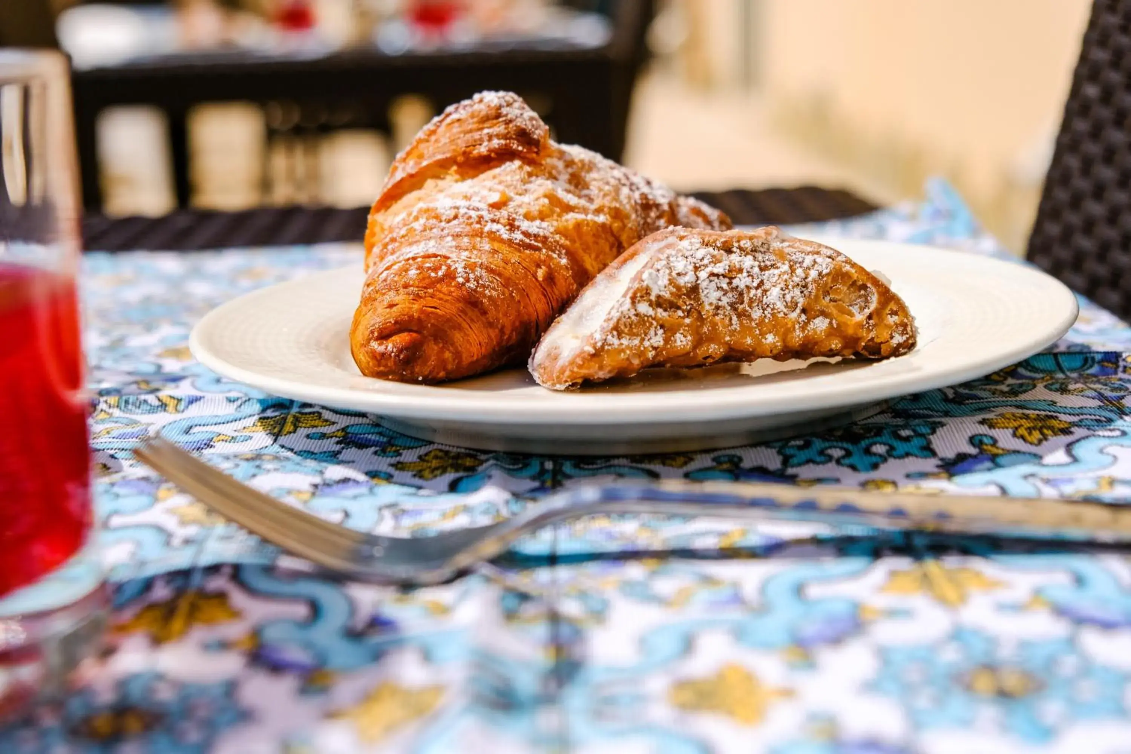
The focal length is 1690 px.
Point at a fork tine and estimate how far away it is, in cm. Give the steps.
Location: (245, 501)
Opposite edges: (137, 449), (350, 548)
Size in pixels = sqrt((350 - 137)^2 + (548 - 449)^2) = 235 px
Physical size ≈ 5.2 cm
Distance = focal length * physical size / size in pixels = 1690 * 5.2 / 235 = 37.4 cm
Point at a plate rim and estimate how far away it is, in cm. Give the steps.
Location: (623, 410)
Opposite edges: (203, 363), (1071, 322)
Size in pixels = sqrt((1071 - 203)^2 + (363 - 322)^2) = 869 px
Physical size ≈ 20.2 cm
Distance = focal length * physical size / size in pixels = 1690 * 20.2 / 869 = 39.3 cm
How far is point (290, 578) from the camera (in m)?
0.360
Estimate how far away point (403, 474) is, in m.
0.415
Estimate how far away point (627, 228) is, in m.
0.522
